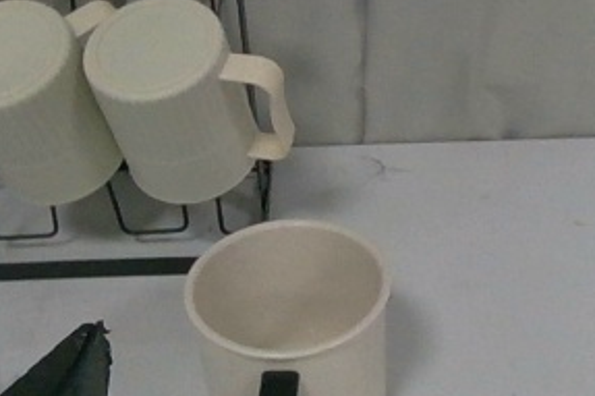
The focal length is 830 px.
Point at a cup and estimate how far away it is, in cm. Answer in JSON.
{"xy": [287, 297], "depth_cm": 44.0}
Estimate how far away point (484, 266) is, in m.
0.516
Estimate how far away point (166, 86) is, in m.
0.414
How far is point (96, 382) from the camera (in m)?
0.095
